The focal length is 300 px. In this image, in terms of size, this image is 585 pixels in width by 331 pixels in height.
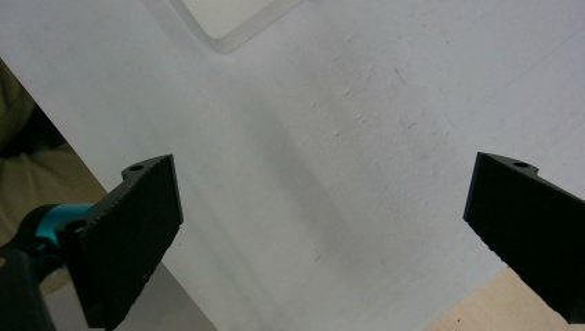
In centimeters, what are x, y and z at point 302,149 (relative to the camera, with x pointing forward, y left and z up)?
(23.5, -0.8, 1.2)

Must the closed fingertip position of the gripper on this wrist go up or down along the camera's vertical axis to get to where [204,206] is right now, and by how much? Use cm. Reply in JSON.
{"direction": "down", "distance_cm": 2.5}

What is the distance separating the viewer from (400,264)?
0.24 meters

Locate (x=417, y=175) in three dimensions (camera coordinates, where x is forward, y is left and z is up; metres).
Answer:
(0.241, -0.101, -0.009)

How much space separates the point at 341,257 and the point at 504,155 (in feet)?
0.52

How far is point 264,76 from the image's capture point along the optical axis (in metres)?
0.23

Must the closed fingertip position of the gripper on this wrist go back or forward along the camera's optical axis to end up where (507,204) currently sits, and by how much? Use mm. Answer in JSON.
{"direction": "back", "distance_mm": 31}

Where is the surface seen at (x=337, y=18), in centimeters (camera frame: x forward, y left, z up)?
(23.3, -3.5, 11.4)

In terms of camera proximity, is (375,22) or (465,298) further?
(465,298)

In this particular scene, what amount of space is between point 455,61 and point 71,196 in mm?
423

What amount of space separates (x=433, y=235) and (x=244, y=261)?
15.4 cm

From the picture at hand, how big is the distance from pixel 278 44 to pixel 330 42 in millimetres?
41

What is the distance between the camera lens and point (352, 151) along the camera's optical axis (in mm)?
237

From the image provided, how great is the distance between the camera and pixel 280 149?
0.23 metres

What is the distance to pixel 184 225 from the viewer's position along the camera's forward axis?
0.23 meters

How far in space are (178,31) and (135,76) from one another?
0.156 feet

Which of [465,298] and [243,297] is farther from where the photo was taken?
[465,298]

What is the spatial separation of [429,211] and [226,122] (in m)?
0.18

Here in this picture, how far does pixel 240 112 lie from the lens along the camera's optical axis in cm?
23.1

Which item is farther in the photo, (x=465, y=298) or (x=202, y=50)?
(x=465, y=298)

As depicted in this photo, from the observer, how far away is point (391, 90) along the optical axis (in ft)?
0.78

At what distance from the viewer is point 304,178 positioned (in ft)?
0.77

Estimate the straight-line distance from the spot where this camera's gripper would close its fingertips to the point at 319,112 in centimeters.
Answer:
13.2

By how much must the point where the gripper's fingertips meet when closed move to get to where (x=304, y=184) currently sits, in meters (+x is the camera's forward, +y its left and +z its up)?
(0.124, -0.001, -0.008)

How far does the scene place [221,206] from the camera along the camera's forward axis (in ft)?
0.77
